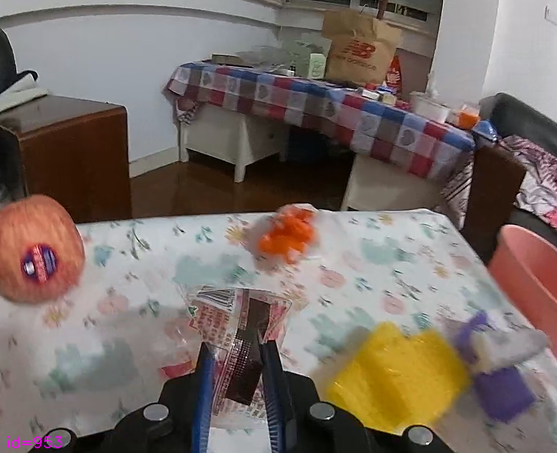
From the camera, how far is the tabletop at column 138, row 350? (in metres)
0.175 m.
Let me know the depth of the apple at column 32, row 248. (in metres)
0.157 m.
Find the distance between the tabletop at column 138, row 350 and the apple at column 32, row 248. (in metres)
0.095 m.
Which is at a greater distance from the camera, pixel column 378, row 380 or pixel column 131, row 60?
Pixel column 131, row 60.
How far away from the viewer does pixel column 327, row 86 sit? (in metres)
1.149 m.
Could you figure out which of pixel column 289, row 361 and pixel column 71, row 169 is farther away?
Pixel column 71, row 169.
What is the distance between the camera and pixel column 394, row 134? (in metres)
1.045 m.
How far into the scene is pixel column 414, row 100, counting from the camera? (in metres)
1.143 m.
